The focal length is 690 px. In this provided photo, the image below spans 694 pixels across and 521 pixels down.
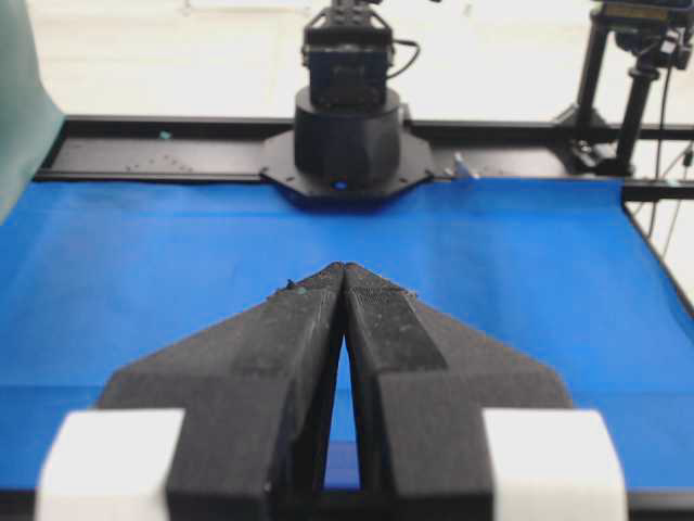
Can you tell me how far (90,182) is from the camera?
30.20 inches

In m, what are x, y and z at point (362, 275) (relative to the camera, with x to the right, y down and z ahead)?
(0.006, 0.004, 0.152)

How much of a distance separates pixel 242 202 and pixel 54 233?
0.192 m

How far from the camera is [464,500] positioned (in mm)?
75

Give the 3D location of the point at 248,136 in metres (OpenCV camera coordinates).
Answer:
(-0.113, -0.157, 0.901)

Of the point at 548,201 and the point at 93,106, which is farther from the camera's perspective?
the point at 93,106

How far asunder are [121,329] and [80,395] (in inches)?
3.14

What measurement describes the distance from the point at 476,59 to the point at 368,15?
2203 millimetres

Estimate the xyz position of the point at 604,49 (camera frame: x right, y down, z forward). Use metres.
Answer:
(0.330, -0.253, 0.843)

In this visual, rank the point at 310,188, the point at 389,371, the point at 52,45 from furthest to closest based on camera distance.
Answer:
the point at 52,45 > the point at 310,188 > the point at 389,371

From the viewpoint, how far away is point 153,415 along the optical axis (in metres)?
0.080

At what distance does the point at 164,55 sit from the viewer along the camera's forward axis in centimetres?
289.9

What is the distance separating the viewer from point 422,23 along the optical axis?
3.210m

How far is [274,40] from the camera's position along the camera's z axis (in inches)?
121.93

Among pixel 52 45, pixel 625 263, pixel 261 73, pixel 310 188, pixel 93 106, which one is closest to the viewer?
pixel 625 263

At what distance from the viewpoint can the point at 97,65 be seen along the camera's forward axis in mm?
2794

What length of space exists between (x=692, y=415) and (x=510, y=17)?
3.146 meters

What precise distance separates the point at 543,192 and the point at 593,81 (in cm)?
21.8

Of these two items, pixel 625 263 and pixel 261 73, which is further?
pixel 261 73

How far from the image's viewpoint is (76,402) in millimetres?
499

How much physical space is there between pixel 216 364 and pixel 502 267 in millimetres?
586

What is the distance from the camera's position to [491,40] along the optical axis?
2999 millimetres

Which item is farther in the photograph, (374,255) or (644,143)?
(644,143)
